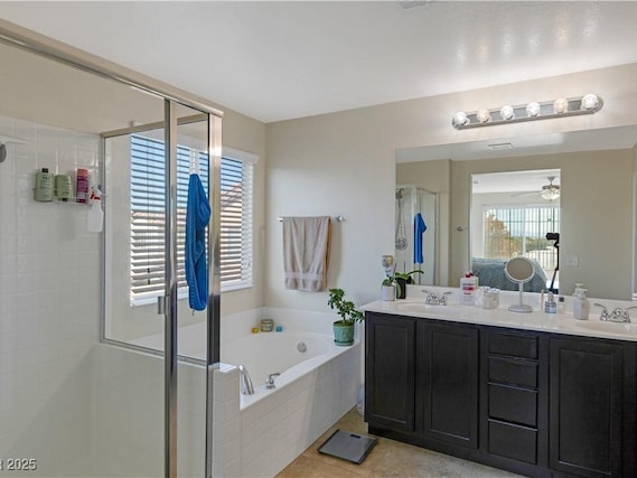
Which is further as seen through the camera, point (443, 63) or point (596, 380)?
point (443, 63)

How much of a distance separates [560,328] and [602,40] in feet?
5.23

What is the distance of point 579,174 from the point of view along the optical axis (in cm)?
258

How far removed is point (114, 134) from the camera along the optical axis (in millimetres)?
2579

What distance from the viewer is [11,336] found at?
217 centimetres

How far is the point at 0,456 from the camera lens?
2092 millimetres

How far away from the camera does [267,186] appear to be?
3.89 metres

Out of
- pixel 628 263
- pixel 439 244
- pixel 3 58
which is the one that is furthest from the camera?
pixel 439 244

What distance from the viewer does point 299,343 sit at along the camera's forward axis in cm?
355

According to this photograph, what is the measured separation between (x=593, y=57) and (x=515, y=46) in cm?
53

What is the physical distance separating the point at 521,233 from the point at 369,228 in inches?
45.5

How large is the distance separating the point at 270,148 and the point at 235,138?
0.43 metres

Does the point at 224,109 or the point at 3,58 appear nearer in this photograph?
the point at 3,58

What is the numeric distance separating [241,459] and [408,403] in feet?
3.69

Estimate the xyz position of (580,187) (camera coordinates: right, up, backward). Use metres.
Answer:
(1.73, 0.34, -2.57)

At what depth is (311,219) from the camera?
358 cm

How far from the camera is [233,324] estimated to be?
11.6 feet

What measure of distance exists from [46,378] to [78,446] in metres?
0.46

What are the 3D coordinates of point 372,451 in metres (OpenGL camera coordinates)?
(0.35, -1.38, -2.58)

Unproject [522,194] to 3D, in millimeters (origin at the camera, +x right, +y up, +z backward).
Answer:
(1438, 316, -2759)

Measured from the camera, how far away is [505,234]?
278cm

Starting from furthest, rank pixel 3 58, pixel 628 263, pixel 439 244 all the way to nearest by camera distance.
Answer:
1. pixel 439 244
2. pixel 628 263
3. pixel 3 58

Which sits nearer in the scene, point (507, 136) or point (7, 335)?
point (7, 335)
